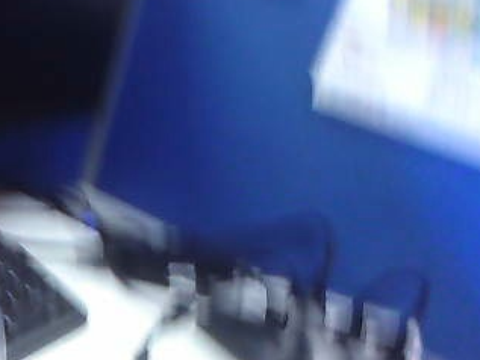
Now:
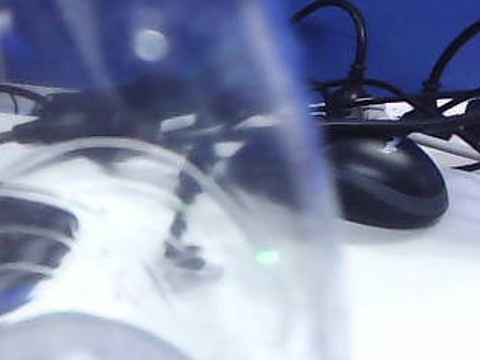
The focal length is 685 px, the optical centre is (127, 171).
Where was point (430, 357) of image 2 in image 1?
out of view
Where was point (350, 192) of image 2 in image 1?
[255, 352]
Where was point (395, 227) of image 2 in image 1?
out of view
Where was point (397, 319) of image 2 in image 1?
out of view
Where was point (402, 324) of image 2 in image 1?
out of view
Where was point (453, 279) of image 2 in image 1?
out of view
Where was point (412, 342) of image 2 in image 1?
out of view
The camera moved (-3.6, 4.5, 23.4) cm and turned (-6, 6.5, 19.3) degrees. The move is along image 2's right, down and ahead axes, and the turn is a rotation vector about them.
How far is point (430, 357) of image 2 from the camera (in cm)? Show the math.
In image 1: out of view, so can't triangulate
Depth by eye ≈ 26.2 cm
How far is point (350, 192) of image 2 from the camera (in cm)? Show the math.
In image 1: (255, 352)
Lens distortion: small
Corrected for the turn = (255, 352) rotated by (6, -6.5, -19.3) degrees = (214, 238)
Disparity in x = 214 - 350 = -136 px
Pixels from centre = 214 - 127 = 87 px
Depth = (focal length · move right - pixels from centre · move ahead) / disparity = (685 · (-3.6) - 87 · 23.4) / (-136) = (-2466 - 2035.8) / (-136) = -4501.8 / (-136) = 33.1 cm
